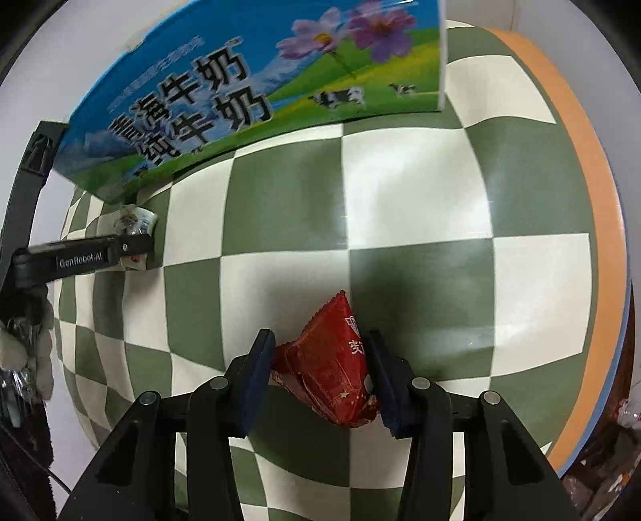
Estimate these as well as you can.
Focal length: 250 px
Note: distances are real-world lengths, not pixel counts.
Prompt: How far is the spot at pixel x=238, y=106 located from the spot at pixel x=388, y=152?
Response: 4.1 inches

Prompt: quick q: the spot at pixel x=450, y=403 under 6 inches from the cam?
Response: yes

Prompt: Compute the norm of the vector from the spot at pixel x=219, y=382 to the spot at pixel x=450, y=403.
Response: 3.0 inches

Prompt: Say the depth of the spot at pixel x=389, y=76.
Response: 4.4 inches

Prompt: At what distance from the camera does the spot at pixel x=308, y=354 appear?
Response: 3.9 inches

